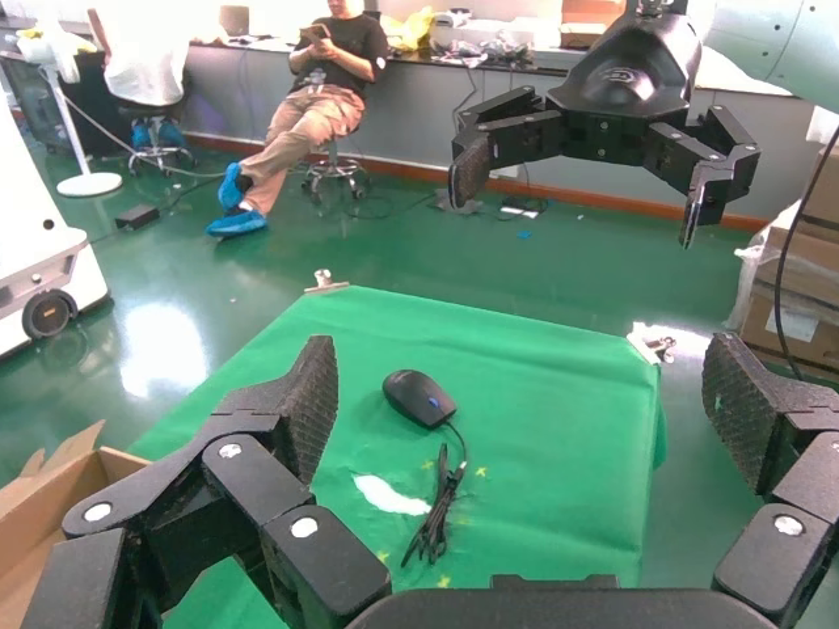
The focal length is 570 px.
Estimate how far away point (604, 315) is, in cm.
229.3
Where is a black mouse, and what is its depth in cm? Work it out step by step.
Location: (418, 396)
Opposite edges: (402, 413), (435, 380)
Size in the image = √((435 - 402)² + (413 - 380)²) = 47 px
Physical size ≈ 5.8 cm
Depth = focal length · physical size / size in the image = 570 · 5.8 / 47 = 70.3 cm
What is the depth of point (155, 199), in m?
3.13
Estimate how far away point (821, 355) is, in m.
1.89
